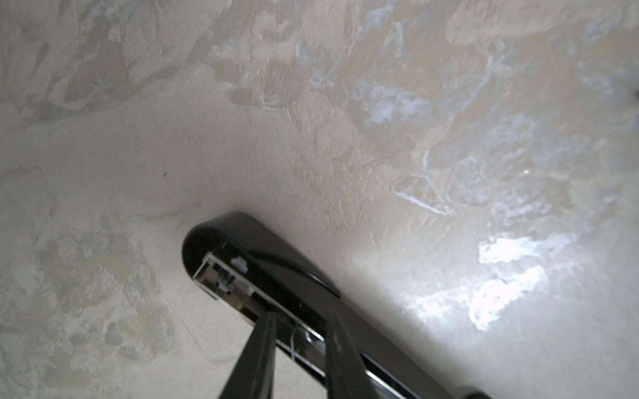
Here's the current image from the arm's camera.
camera proximity the spot at (362, 364) vs the spot at (505, 115): the spot at (362, 364)
farthest of the spot at (88, 329) and the spot at (432, 176): the spot at (88, 329)
the spot at (8, 140) farther than the spot at (459, 15) by: 1.3 in
lens-to-spot at (94, 170) distance: 5.0 in
straight-line distance the spot at (432, 176) to the spot at (459, 15): 2.2 in
estimated 3D distance, the spot at (505, 115) to the spot at (94, 170): 7.4 in
dist the spot at (88, 329) to the spot at (8, 140): 4.3 in
